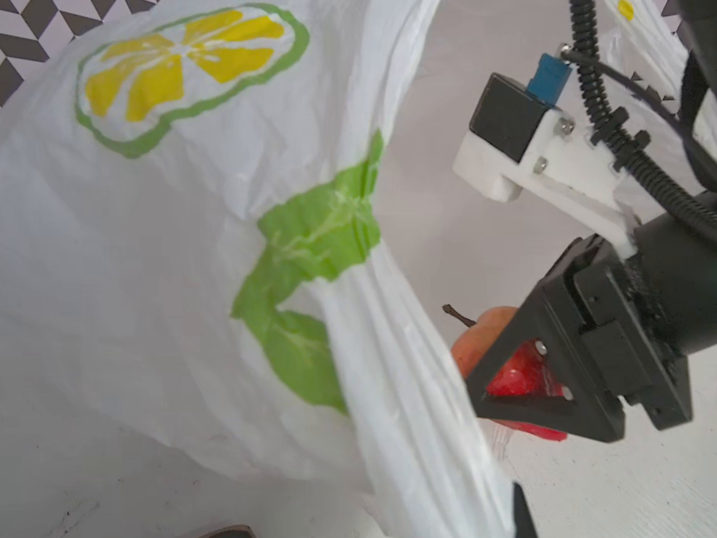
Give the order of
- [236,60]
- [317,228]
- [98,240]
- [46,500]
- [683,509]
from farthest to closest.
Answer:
1. [46,500]
2. [683,509]
3. [98,240]
4. [236,60]
5. [317,228]

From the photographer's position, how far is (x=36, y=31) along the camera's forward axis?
0.447 meters

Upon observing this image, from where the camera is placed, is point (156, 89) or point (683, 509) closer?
point (156, 89)

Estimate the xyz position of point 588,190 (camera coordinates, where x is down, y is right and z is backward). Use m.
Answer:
(-0.030, 0.095, -0.154)

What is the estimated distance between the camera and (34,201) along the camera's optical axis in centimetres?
15.0

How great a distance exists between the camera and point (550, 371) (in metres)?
0.154

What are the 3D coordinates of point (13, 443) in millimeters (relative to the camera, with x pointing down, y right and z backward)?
(97, -195, -326)

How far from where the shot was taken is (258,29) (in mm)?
126

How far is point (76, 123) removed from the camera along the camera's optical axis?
5.51 inches

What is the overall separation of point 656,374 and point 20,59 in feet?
1.738

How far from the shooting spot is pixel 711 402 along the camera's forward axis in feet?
0.907

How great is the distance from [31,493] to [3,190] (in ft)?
0.745

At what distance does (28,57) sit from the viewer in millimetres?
452

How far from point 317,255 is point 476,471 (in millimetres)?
49

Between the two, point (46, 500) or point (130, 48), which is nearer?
point (130, 48)

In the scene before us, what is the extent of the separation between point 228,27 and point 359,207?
0.074 m

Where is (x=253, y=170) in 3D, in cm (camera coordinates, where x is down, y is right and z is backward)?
(-2.0, -2.1, -10.3)

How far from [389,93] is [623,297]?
0.102 metres

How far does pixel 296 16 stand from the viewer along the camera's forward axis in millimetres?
124

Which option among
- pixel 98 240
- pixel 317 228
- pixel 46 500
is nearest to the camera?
pixel 317 228

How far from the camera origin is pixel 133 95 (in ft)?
0.421

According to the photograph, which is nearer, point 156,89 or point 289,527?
point 156,89

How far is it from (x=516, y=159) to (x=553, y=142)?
16 mm
